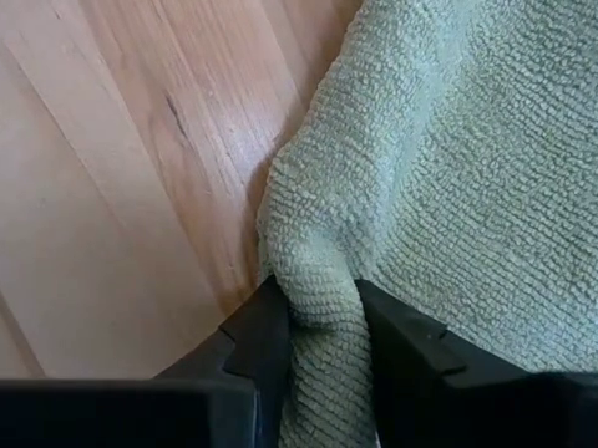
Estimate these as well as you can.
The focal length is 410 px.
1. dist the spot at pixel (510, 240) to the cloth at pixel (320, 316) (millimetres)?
roughly 57 millimetres
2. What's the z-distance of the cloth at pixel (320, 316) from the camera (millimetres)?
About 86 millimetres.
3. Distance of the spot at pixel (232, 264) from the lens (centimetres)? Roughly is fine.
It's about 11 centimetres away.
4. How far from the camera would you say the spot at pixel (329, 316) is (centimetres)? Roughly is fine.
9 centimetres, roughly.
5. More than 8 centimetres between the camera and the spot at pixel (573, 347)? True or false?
true
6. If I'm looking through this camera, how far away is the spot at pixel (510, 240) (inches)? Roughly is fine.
About 4 inches from the camera.
